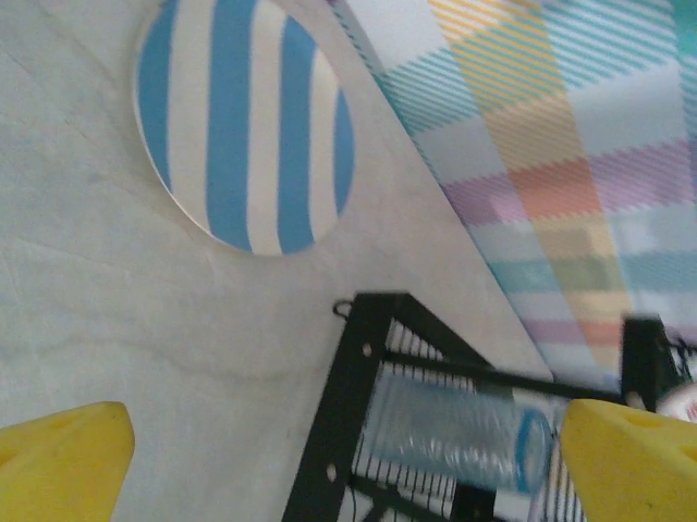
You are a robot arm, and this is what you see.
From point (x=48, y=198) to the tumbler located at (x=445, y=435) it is 32.4 cm.
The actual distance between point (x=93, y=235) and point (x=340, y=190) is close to 21.0 cm.
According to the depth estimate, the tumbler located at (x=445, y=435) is 34.6 cm from the camera.
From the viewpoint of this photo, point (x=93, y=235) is 25.3 cm away.
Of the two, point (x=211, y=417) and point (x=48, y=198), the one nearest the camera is point (x=48, y=198).
